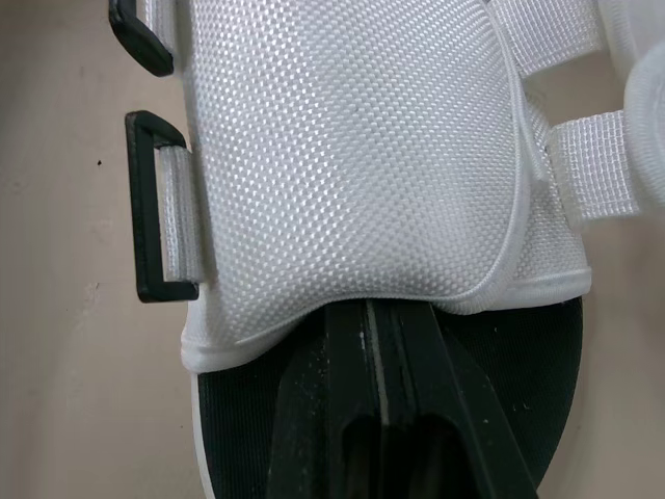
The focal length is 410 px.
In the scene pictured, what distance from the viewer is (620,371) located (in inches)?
4.50

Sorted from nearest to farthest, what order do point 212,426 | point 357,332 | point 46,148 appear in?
point 357,332
point 212,426
point 46,148

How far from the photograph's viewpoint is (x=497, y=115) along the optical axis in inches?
3.46

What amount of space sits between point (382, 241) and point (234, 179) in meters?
0.029

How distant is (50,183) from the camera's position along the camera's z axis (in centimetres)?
12.3

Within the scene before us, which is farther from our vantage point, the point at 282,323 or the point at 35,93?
the point at 35,93

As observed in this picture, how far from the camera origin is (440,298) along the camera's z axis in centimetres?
7.1

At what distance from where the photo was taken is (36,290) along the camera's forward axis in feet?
0.361

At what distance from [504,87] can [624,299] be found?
79 millimetres

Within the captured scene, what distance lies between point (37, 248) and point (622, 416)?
0.557ft

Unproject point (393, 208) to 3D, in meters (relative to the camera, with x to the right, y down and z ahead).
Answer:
(0.010, -0.007, 0.069)

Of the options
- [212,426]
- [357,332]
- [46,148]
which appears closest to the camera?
[357,332]

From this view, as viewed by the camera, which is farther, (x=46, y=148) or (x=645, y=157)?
(x=46, y=148)

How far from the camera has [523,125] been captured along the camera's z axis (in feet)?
0.302

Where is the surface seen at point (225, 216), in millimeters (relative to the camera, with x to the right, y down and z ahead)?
(-19, -6, 74)

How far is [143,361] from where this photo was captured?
0.344ft

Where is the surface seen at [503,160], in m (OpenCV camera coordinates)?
(0.036, -0.018, 0.084)

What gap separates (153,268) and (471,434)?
2.11 inches

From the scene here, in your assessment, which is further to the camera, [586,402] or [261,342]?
[586,402]

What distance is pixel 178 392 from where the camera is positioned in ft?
0.337

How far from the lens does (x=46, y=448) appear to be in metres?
0.096

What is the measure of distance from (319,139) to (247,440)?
66 mm

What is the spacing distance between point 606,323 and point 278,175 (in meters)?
0.109
